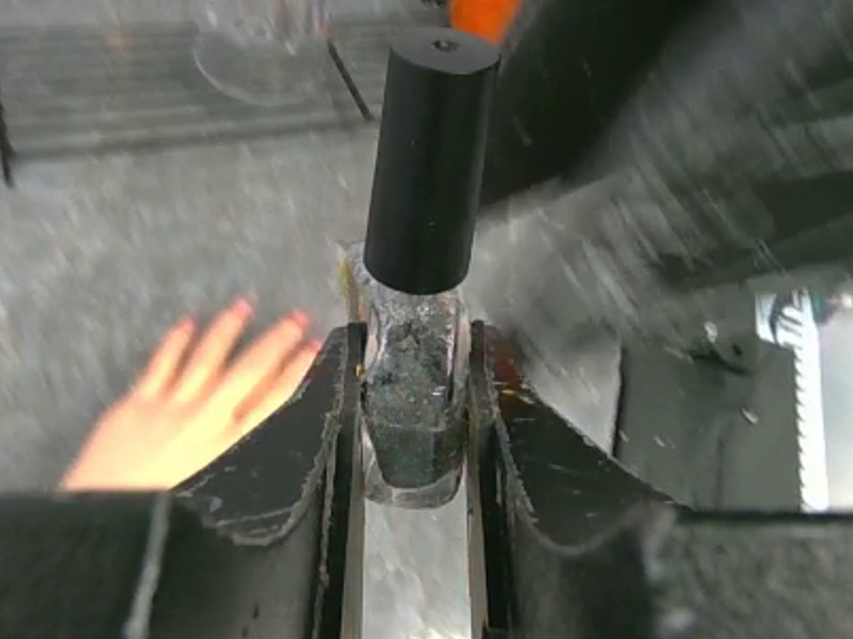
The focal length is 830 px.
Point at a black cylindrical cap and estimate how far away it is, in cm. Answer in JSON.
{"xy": [442, 71], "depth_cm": 10.2}
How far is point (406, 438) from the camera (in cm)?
12.1
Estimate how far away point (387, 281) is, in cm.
11.9
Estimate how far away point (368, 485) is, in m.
0.127
